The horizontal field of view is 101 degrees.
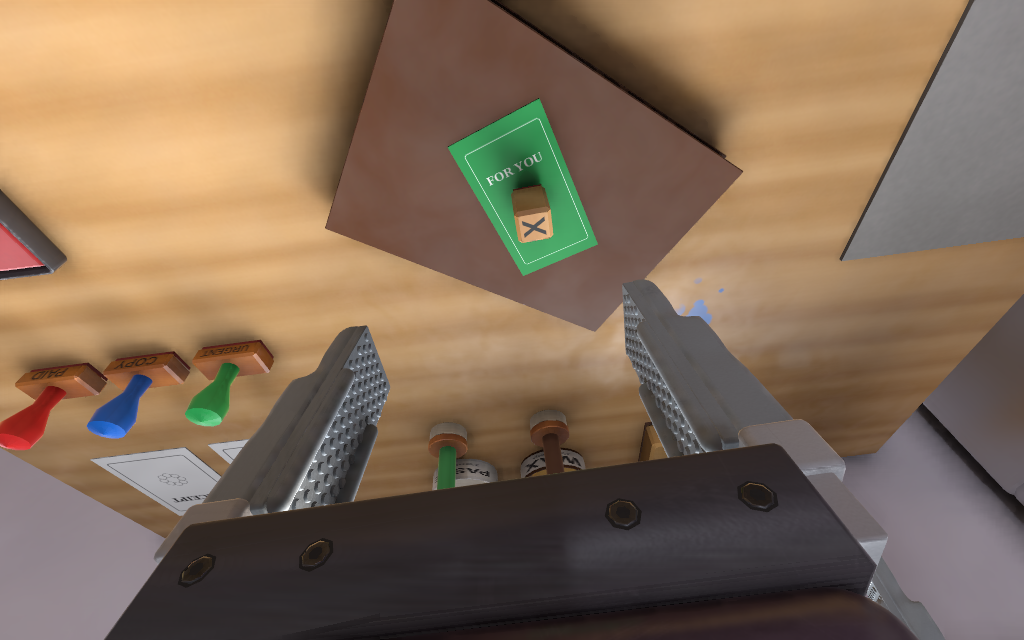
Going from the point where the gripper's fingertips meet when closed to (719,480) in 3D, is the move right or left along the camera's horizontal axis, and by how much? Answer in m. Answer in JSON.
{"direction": "right", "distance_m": 0.033}

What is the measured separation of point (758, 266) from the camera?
1.113 feet

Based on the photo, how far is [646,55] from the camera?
0.233 meters

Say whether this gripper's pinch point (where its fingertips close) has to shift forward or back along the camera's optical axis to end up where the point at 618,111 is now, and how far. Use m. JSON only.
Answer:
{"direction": "forward", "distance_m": 0.074}

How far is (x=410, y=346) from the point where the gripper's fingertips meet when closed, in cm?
23.7

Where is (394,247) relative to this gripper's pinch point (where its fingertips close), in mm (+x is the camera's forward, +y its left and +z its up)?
(122, 72, 53)

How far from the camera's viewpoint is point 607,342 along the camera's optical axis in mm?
388

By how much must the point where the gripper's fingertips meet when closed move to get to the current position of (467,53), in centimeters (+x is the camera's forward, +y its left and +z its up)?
(5.1, 1.7, 13.5)

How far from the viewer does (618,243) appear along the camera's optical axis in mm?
285

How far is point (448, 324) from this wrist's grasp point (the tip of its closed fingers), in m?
0.211

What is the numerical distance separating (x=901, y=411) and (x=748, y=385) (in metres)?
0.596

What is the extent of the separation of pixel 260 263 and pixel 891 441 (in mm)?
800

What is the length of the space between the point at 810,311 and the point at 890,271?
0.209 ft

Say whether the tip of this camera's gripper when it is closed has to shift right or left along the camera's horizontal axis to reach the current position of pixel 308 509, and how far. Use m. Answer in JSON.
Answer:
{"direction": "left", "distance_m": 0.028}

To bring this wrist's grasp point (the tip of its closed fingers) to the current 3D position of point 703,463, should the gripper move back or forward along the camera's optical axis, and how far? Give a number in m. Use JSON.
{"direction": "back", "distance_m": 0.091}

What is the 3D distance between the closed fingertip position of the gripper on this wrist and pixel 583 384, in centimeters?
29.1

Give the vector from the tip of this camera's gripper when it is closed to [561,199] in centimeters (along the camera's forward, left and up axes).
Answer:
(10.6, -3.5, 8.0)

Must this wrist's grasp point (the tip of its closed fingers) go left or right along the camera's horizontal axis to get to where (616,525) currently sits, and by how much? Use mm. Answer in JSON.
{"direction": "right", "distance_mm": 18}

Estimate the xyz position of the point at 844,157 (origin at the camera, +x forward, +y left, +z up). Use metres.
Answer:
(0.281, -0.220, 0.108)

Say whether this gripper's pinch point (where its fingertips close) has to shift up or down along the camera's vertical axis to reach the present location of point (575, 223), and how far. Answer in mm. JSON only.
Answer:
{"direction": "up", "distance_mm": 68}
